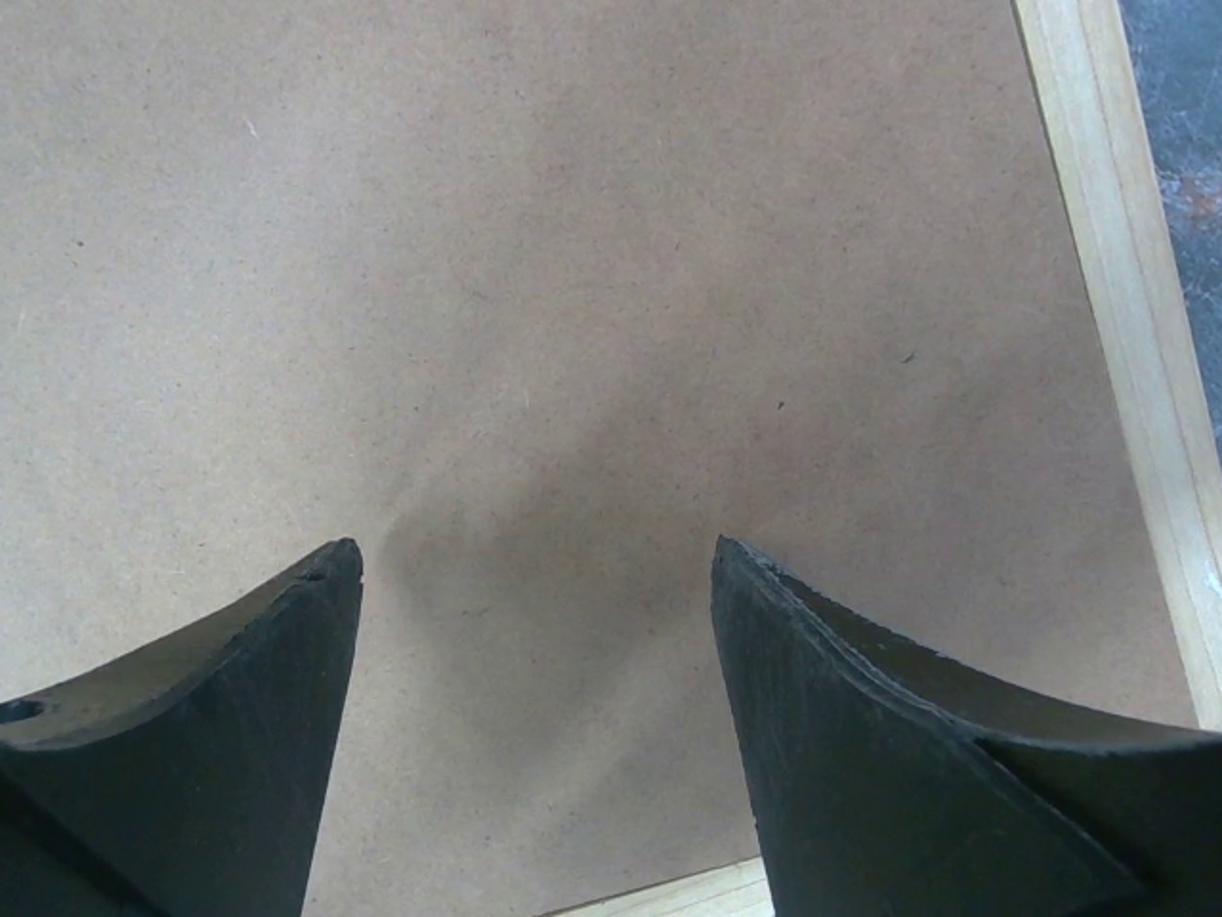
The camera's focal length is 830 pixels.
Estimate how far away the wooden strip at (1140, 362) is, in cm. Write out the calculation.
Physical size ≈ 1.6 cm
Edges: (1109, 370), (1192, 349)
Size in the image = √((1192 - 1109)² + (370 - 349)²) = 86 px
Distance from the camera = focal length × physical size / size in the image = 830 × 1.6 / 86 = 15.4 cm
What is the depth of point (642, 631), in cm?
16.7
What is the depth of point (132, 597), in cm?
17.2
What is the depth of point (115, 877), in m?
0.07
